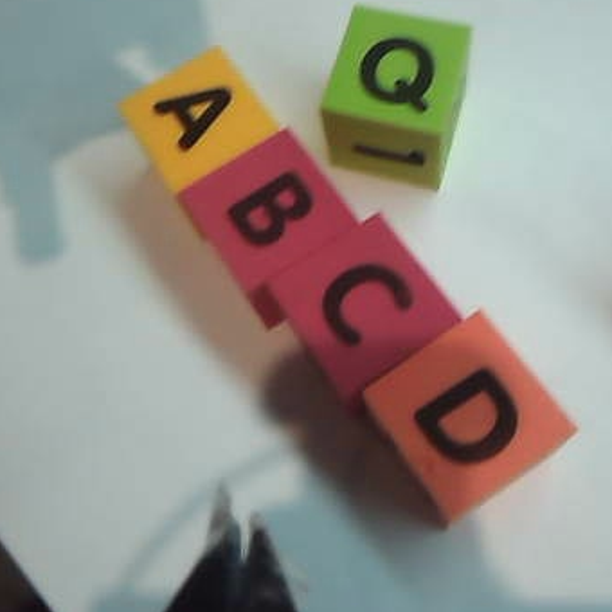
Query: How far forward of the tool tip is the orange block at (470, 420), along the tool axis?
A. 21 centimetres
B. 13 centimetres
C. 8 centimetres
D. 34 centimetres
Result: B. 13 centimetres
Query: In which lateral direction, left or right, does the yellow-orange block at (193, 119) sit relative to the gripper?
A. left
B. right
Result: A. left
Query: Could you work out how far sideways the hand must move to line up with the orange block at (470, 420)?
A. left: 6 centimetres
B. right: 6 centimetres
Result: B. right: 6 centimetres
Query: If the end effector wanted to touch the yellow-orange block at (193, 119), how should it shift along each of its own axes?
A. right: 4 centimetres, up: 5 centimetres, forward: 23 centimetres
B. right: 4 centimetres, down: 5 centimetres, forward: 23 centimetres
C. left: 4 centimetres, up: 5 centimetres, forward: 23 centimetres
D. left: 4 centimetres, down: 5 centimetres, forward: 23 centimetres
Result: D. left: 4 centimetres, down: 5 centimetres, forward: 23 centimetres
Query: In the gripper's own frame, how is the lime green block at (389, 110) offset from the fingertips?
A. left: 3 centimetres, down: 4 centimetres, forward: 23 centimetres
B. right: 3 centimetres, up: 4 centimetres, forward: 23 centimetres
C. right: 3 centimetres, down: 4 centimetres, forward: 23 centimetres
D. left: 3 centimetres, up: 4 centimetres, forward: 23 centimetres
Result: C. right: 3 centimetres, down: 4 centimetres, forward: 23 centimetres
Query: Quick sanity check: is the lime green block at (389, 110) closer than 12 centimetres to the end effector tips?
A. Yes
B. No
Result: B. No
